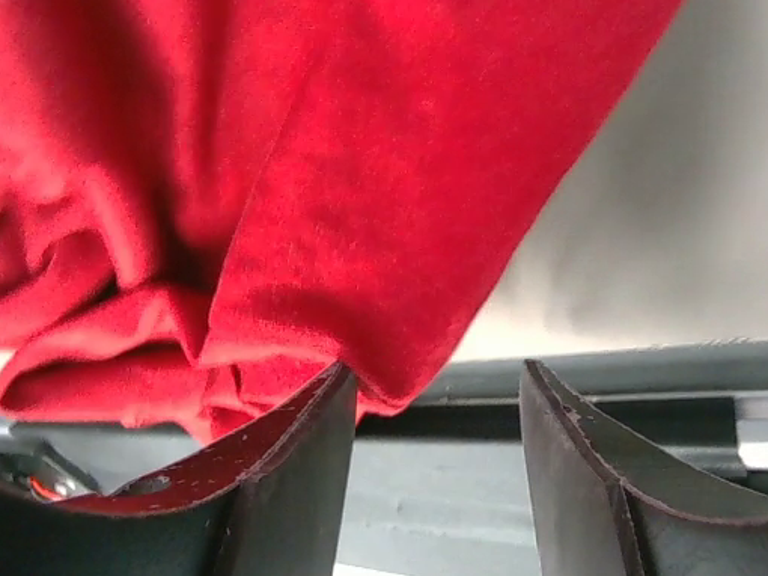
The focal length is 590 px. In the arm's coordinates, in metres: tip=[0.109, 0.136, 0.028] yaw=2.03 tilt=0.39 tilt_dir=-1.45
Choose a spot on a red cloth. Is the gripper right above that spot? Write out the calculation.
Red cloth: at (268, 148)
Where the gripper would land: (436, 368)
Offset right in the image ≈ -0.050 m
Offset up in the image ≈ 0.044 m
Image right, in the arm's axes = (cos(yaw), sin(yaw)) = (cos(2.03), sin(2.03)) = (-0.443, 0.896)
Image up, in the arm's axes = (-sin(yaw), cos(yaw)) = (-0.896, -0.443)
Move = offset right × image right + offset up × image up = -0.050 × (-0.443, 0.896) + 0.044 × (-0.896, -0.443) = (-0.017, -0.064) m
Target = tip + move = (0.109, 0.136) + (-0.017, -0.064) = (0.092, 0.072) m
Length of the move = √((-0.017)² + (-0.064)²) = 0.066 m
Lined up (within 0.02 m)? 0.066 ≥ 0.02, so no
